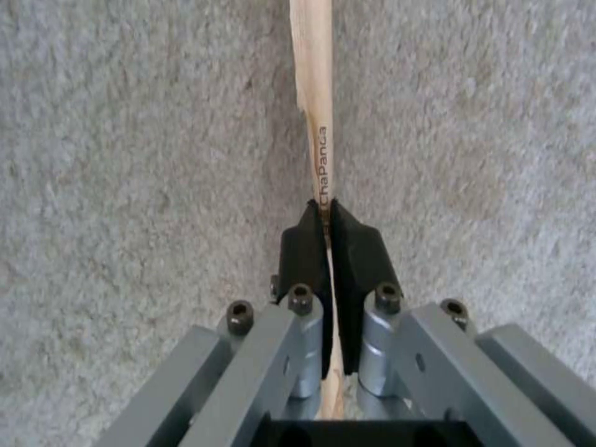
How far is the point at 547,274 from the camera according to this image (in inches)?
6.54

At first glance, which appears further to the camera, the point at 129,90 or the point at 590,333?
the point at 590,333

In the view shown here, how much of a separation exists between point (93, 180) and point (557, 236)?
0.232 m

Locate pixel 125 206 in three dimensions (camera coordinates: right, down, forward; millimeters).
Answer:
(-73, -5, 125)

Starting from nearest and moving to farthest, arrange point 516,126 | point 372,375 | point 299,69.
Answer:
1. point 372,375
2. point 299,69
3. point 516,126

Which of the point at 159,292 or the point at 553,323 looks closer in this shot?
the point at 159,292

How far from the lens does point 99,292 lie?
128 mm

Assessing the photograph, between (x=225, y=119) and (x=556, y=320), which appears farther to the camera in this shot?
(x=556, y=320)

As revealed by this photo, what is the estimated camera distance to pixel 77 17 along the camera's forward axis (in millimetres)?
113

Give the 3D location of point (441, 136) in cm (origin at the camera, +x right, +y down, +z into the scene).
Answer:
(6.8, -3.1, 14.3)

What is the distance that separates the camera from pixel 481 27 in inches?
5.42

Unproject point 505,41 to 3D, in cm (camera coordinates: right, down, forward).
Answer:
(9.8, -6.5, 14.1)

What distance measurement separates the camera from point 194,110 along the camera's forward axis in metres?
0.124

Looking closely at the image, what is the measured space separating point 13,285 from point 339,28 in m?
0.159

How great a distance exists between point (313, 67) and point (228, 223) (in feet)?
0.201

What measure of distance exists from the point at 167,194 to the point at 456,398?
11.6cm

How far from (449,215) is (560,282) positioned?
0.082m

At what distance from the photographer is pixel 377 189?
0.142 meters

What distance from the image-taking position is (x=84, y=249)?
0.409 ft

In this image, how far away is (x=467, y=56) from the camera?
13.9 cm

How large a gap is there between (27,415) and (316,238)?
14.3 centimetres

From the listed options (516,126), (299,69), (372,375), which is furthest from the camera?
(516,126)

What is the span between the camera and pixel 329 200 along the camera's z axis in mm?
126
